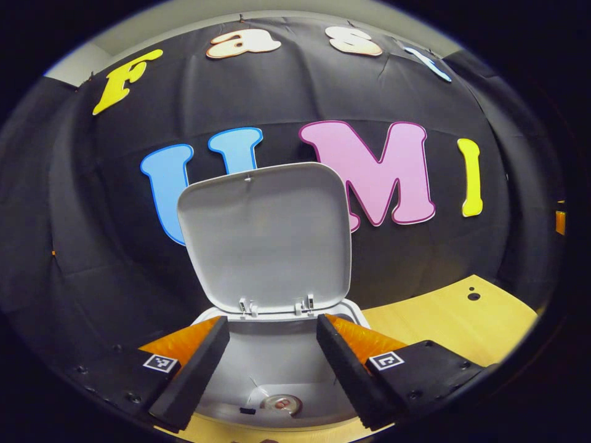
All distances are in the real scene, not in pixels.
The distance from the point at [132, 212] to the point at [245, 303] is 46.8cm.
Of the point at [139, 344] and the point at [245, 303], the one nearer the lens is the point at [245, 303].
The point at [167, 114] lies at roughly 36.3cm from the camera.
